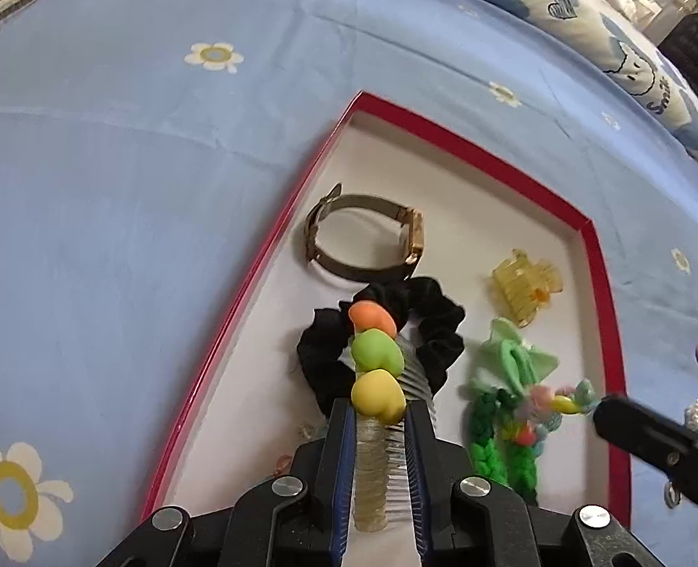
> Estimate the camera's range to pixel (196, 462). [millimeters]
around 126 millimetres
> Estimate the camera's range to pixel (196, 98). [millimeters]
around 230 millimetres
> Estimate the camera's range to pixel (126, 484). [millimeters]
around 112 millimetres
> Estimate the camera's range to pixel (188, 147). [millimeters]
around 205 millimetres
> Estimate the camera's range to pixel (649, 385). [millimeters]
around 246 millimetres
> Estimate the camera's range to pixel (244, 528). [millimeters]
around 62 millimetres
